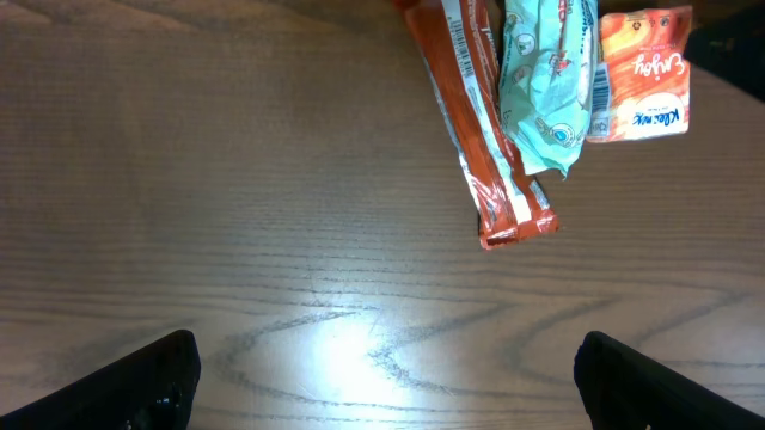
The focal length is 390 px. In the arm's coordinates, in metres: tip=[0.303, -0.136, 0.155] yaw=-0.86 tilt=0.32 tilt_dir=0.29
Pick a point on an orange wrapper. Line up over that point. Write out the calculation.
Orange wrapper: pixel (649, 53)
Where the gripper would land: (350, 224)
Error right in the picture ≈ 0.169 m
Error up in the picture ≈ 0.106 m
Picture right, in the arm's axes = (cos(yaw), sin(yaw)) = (cos(-0.86), sin(-0.86)) = (0.652, -0.758)
Picture up, in the arm's axes = (-sin(yaw), cos(yaw)) = (0.758, 0.652)
Move = error right × picture right + error up × picture up = 0.169 × (0.652, -0.758) + 0.106 × (0.758, 0.652) = (0.191, -0.059) m
New position = tip + move = (0.303, -0.136) + (0.191, -0.059) = (0.494, -0.195) m
Length of the move = √(0.191² + (-0.059)²) = 0.200 m
Lined up to begin with (within 0.02 m)? 0.200 ≥ 0.02, so no
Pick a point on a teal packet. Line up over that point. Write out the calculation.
Teal packet: pixel (551, 25)
Where the gripper would land: (350, 224)
Error right in the picture ≈ 0.105 m
Error up in the picture ≈ 0.116 m
Picture right, in the arm's axes = (cos(yaw), sin(yaw)) = (cos(-0.86), sin(-0.86)) = (0.652, -0.758)
Picture up, in the arm's axes = (-sin(yaw), cos(yaw)) = (0.758, 0.652)
Move = error right × picture right + error up × picture up = 0.105 × (0.652, -0.758) + 0.116 × (0.758, 0.652) = (0.156, -0.004) m
New position = tip + move = (0.303, -0.136) + (0.156, -0.004) = (0.459, -0.140) m
Length of the move = √(0.156² + (-0.004)²) = 0.156 m
Lined up to begin with (within 0.02 m)? 0.156 ≥ 0.02, so no
